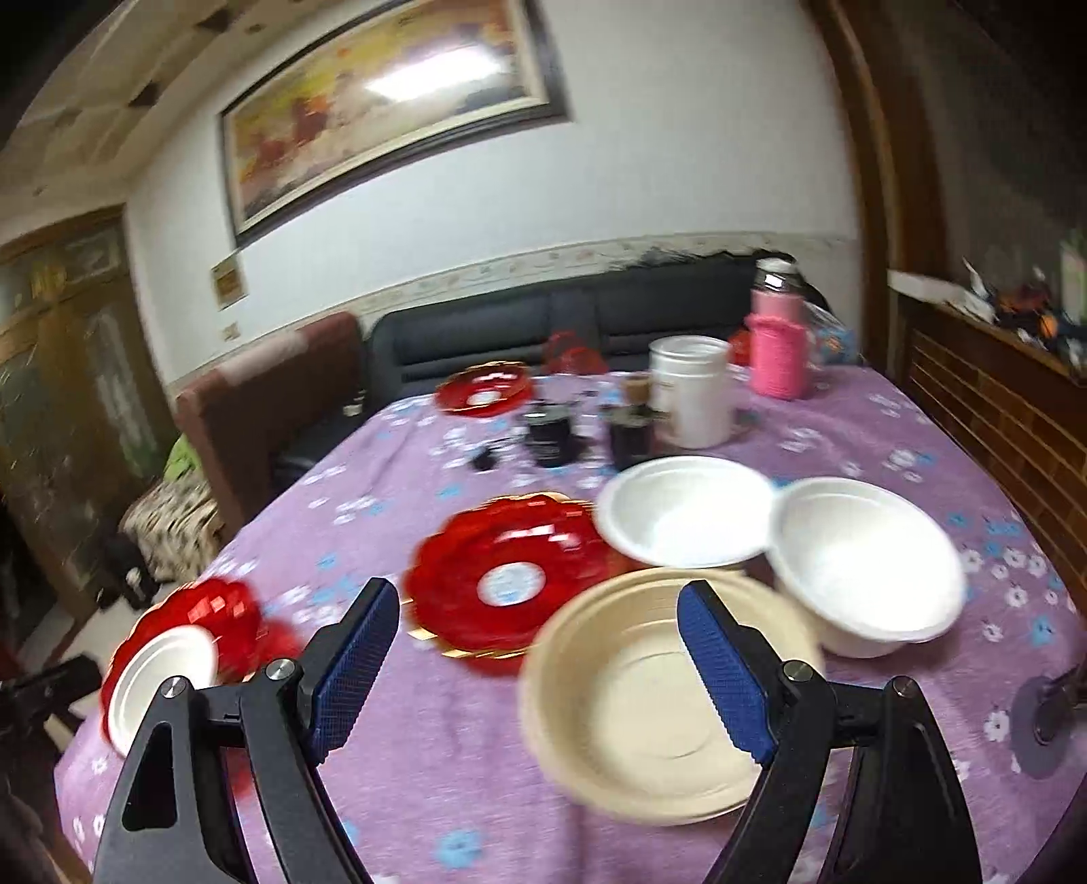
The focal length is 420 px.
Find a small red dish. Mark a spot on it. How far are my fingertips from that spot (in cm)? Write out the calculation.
Where the fingertips would meet: at (540, 583), depth ≈ 12.9 cm
Small red dish: at (481, 391), depth ≈ 70.4 cm
Ahead = object depth − fingertip depth = 70.4 − 12.9 = 57.5 cm
Right of the fingertips ≈ -9.6 cm
Down from the fingertips ≈ -16.8 cm
Distance = √(ahead² + right² + down²) = √(57.5² + (-9.6)² + (-16.8)²) = 60.7 cm
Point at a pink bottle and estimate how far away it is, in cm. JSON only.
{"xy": [779, 342], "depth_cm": 44.9}
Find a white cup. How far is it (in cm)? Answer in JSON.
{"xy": [688, 366], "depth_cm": 38.5}
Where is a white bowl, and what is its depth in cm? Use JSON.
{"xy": [877, 575], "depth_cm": 22.2}
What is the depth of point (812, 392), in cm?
48.7
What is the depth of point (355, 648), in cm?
7.8
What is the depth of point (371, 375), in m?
1.606
